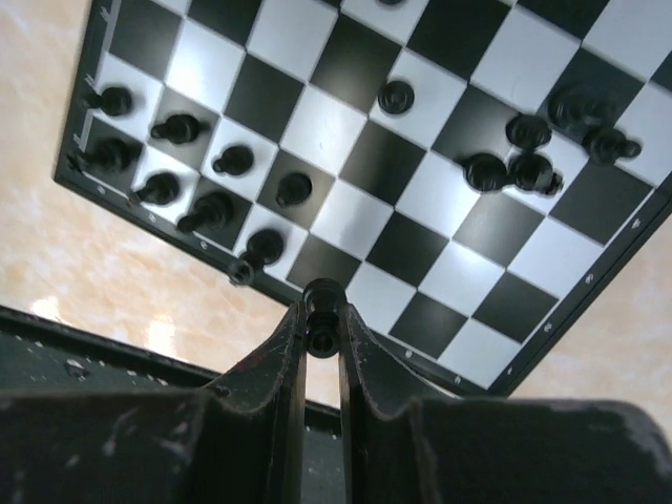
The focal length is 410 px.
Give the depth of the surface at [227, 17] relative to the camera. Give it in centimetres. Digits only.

18.2

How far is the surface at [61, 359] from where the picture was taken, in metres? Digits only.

0.290

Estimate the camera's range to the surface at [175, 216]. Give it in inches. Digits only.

8.7

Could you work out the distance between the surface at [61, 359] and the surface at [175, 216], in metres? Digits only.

0.161

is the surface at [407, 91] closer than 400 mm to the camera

yes

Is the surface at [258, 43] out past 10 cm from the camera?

yes

